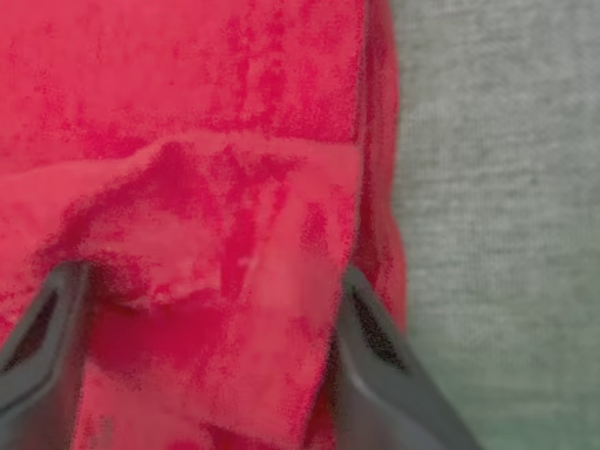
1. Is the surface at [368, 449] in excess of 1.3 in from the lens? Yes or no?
Yes.
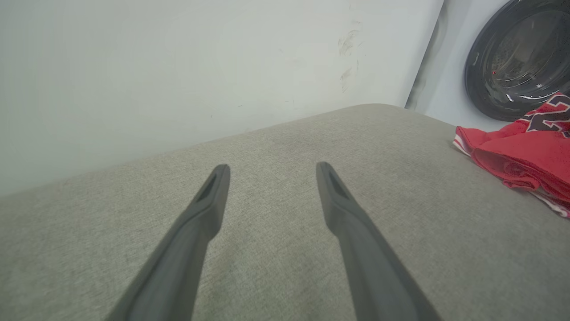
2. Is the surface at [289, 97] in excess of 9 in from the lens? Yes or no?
Yes.
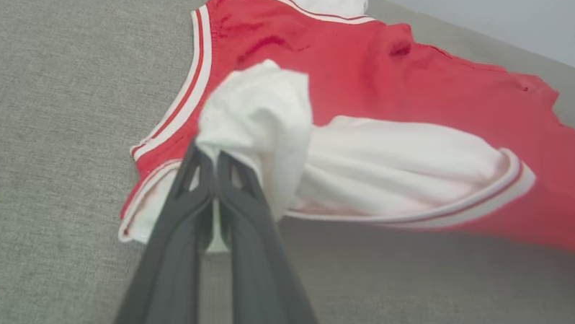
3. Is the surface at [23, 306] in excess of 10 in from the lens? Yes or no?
No.
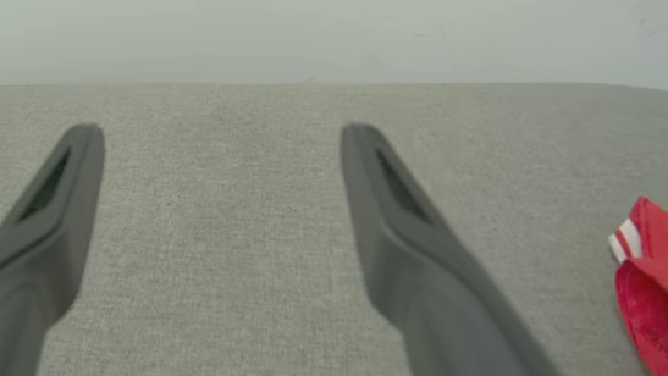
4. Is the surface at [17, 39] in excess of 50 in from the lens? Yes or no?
No.
